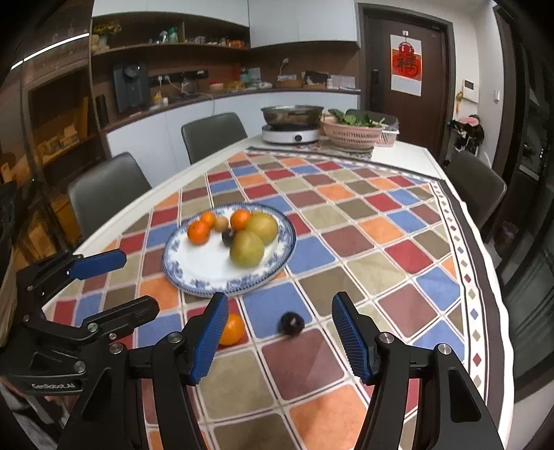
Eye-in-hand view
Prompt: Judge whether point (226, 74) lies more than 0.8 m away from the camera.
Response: Yes.

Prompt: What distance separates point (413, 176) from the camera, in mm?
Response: 547 mm from the camera.

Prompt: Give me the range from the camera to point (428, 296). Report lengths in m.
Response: 0.236 m or so.

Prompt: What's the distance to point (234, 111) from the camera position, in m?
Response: Looks like 1.437 m.

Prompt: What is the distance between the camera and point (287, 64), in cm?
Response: 166.2 cm or so.

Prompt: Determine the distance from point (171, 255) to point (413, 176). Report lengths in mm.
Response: ~667 mm

